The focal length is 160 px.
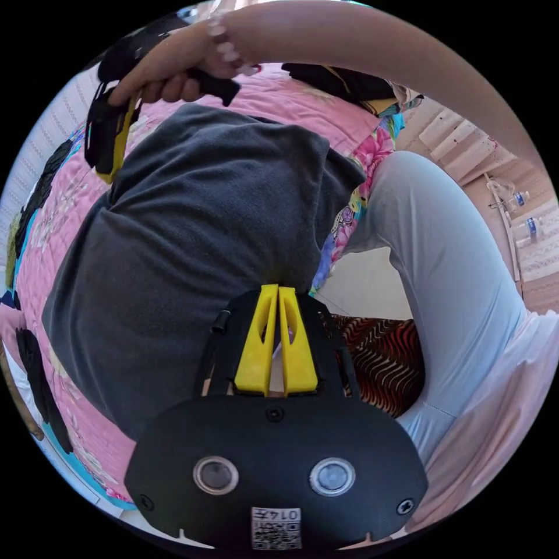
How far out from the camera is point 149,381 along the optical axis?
4.06 inches

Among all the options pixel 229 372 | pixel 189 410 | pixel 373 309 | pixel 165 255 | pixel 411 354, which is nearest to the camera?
pixel 189 410

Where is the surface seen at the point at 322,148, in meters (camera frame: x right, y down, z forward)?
(0.043, -0.146, 0.135)

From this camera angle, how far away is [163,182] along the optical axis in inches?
4.68

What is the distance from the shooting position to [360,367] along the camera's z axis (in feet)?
0.857

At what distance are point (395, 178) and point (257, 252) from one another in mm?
267

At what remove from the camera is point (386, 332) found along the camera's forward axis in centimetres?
25.3

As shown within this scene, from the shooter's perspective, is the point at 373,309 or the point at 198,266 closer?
the point at 198,266

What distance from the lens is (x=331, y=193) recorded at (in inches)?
6.68

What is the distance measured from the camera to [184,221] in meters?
0.123

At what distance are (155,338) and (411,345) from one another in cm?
34.0

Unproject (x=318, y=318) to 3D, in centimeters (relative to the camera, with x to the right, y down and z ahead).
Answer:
(2.2, 1.9, 9.3)

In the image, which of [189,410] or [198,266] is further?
[198,266]

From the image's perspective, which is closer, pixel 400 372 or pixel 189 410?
pixel 189 410

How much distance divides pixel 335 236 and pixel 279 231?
0.106 metres

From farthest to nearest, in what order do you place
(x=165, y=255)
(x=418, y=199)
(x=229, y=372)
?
(x=418, y=199) > (x=165, y=255) > (x=229, y=372)

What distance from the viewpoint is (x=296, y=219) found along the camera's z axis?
0.152m

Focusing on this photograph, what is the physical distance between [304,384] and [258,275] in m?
0.105

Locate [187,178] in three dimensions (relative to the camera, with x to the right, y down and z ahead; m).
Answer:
(-0.090, -0.103, 0.122)

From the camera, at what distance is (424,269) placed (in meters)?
0.178

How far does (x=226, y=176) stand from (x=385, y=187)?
10.19 inches

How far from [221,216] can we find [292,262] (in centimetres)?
7.9

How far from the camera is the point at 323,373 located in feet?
0.212
